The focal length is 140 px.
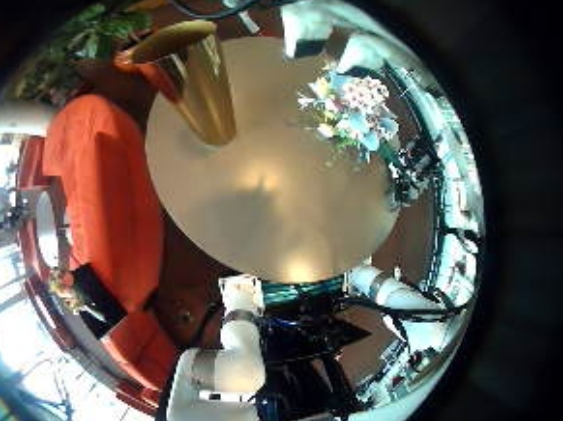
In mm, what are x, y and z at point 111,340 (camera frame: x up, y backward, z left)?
(-943, -240, 1098)

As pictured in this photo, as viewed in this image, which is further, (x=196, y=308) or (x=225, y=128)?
(x=196, y=308)

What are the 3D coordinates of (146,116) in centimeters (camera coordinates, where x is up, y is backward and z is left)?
(96.0, -81.6, 110.6)

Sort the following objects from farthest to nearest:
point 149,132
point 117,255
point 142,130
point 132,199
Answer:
point 142,130, point 132,199, point 117,255, point 149,132

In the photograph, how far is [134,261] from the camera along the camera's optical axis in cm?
50.0

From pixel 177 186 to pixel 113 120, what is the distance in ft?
3.294

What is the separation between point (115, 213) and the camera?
386mm

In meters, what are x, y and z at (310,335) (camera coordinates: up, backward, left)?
(-0.410, -0.404, -0.138)

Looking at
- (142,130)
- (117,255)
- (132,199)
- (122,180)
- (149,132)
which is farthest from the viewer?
(142,130)

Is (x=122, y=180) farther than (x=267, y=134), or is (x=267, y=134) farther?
(x=122, y=180)

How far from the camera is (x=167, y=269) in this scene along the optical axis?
0.882 metres

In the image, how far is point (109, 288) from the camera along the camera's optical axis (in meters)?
0.298

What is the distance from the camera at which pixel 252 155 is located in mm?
362

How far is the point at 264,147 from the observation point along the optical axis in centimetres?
36.9

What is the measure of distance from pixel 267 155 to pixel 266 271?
0.309m

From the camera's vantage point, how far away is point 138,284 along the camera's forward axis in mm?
517

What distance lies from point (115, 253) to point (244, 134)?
0.797m

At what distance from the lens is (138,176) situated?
2.013 ft

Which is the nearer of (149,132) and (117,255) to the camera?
(149,132)

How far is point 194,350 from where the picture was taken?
0.539 ft

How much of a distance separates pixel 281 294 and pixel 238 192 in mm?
379

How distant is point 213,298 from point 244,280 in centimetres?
88.3

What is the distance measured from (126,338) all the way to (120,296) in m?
0.637
